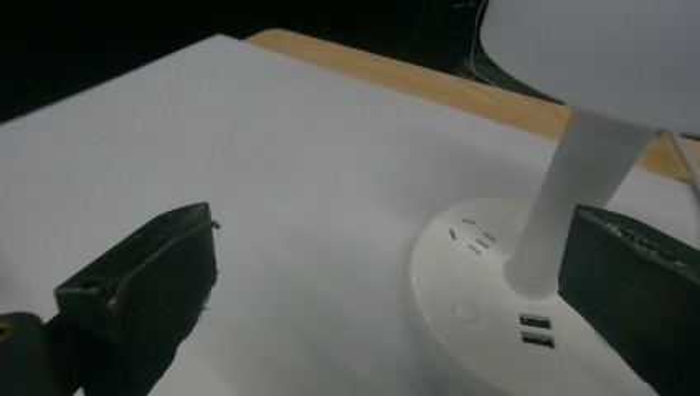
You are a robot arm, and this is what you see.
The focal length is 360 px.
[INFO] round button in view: Yes.
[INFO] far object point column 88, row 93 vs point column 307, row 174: Point column 88, row 93.
